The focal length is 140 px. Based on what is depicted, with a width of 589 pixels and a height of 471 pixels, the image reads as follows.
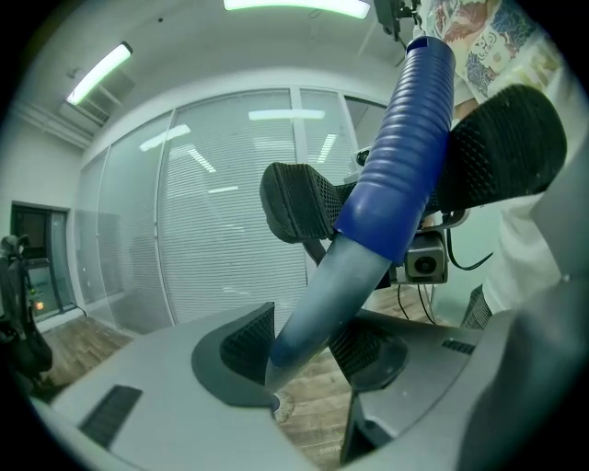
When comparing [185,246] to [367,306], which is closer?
[185,246]

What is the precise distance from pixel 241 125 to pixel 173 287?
1.53 m

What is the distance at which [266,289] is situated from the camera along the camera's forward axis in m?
1.01

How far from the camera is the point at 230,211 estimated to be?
0.98m

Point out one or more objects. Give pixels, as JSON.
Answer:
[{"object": "blue ribbed grip", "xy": [405, 157]}, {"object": "grey shaft", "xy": [317, 299]}]

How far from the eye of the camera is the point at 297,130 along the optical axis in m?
1.02

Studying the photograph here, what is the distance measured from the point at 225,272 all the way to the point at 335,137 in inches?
57.27

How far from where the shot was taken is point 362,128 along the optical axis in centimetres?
268.7

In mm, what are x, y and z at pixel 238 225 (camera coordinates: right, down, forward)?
(-442, -65, 984)

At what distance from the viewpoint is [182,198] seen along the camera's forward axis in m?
0.92

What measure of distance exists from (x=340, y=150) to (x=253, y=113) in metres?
0.86

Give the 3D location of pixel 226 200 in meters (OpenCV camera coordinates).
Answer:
(-0.544, -0.263, 0.973)

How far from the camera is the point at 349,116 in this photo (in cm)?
106.4

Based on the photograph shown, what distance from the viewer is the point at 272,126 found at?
100.2 cm

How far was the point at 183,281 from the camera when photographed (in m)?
0.93

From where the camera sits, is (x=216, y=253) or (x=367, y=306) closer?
(x=216, y=253)

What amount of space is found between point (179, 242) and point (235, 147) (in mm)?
902
